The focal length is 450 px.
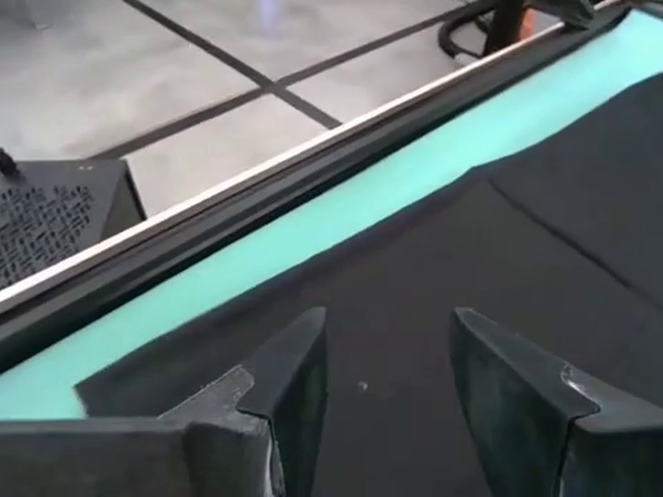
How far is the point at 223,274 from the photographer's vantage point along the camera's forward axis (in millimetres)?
227

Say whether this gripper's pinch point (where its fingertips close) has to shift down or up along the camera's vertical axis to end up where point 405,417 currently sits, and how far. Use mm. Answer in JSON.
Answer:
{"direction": "down", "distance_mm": 48}

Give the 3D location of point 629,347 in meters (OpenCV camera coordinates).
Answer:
(0.137, 0.046, 0.199)

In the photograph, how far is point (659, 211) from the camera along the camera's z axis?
262 millimetres

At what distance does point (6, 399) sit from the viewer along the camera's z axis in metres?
0.18

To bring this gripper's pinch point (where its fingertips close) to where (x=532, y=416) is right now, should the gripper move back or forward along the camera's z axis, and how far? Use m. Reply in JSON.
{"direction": "back", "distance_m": 0.043}

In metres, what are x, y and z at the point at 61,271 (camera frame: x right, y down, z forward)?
(-0.123, 0.010, 0.206)

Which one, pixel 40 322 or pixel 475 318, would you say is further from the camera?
pixel 40 322

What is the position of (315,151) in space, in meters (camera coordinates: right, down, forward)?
(-0.010, -0.061, 0.283)

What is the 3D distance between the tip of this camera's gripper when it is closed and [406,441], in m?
0.09

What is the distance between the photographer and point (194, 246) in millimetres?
234

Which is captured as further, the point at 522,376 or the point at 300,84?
the point at 300,84

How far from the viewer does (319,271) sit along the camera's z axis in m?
0.23

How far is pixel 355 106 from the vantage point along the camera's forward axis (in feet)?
6.58

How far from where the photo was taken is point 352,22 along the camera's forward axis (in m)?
2.62

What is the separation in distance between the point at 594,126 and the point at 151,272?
1.038ft

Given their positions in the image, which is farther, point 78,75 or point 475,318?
point 78,75

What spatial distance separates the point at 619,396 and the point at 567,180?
0.823 feet

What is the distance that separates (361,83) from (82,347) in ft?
7.01

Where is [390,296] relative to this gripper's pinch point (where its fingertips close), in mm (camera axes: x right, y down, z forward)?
(15, 3, 110)

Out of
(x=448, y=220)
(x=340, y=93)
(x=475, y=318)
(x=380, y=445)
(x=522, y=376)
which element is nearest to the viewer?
(x=522, y=376)

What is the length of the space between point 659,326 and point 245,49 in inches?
97.42

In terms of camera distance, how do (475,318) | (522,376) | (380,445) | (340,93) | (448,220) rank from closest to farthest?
(522,376)
(475,318)
(380,445)
(448,220)
(340,93)

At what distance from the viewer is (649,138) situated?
314 millimetres

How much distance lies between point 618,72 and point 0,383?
48.2cm

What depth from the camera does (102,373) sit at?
0.19 metres
